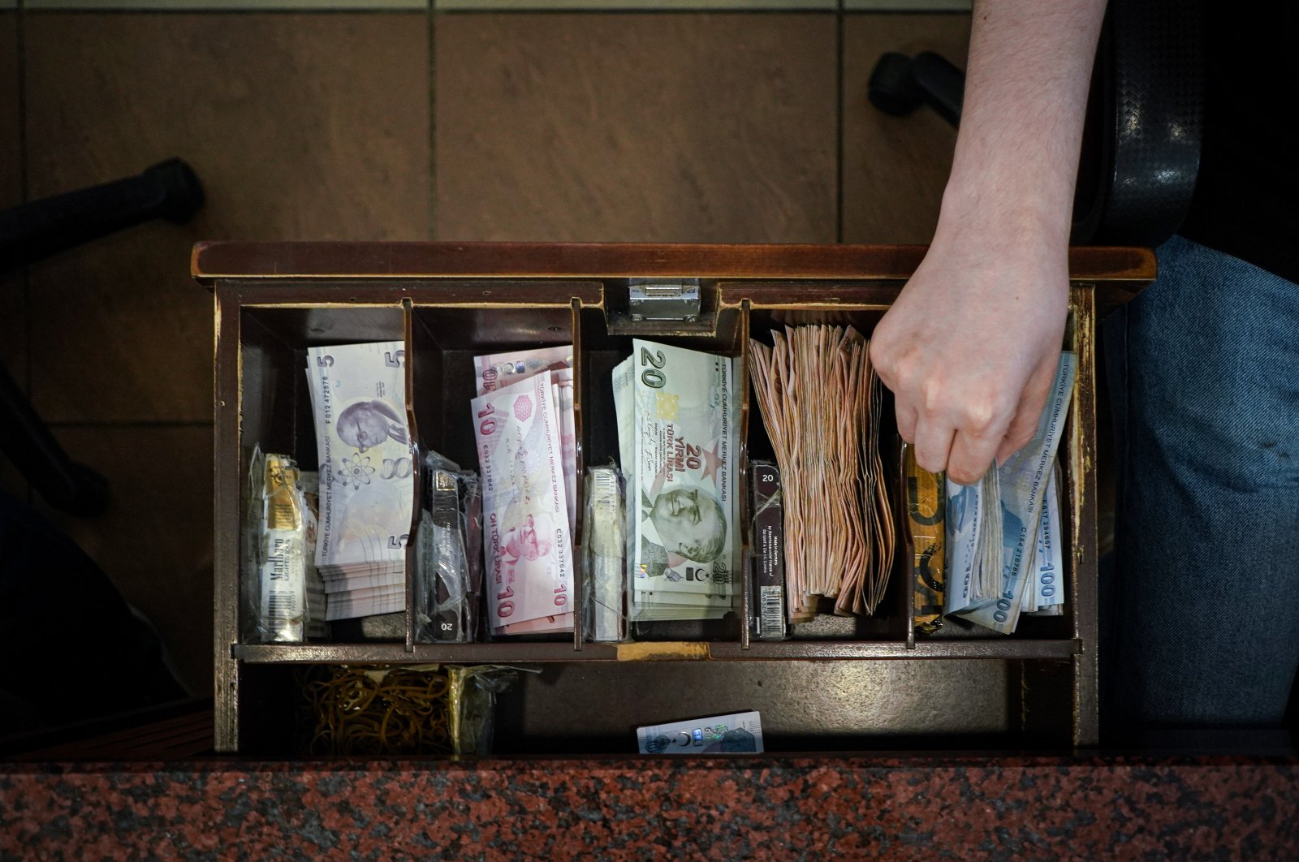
Operator: How long is the rubber band bundle at <376, 710> at its longest point?
Robot: 7.9cm
Operator: Is the turkish lira banknote at <685, 479> or the plastic-wrapped packet at <274, 550> the larger object?
Robot: the turkish lira banknote
Operator: Before I pick it up, is the plastic-wrapped packet at <274, 550> wider than 1cm? Write 1 for yes and 0 for no.
Robot: 1
Operator: Measure the bundle of worn banknotes at <825, 469> for me, longest side.
Robot: 15.0cm
Operator: If you measured the gold foil wrapper at <925, 539> with a tape, what would you get along its longest side?
Robot: 9.7cm
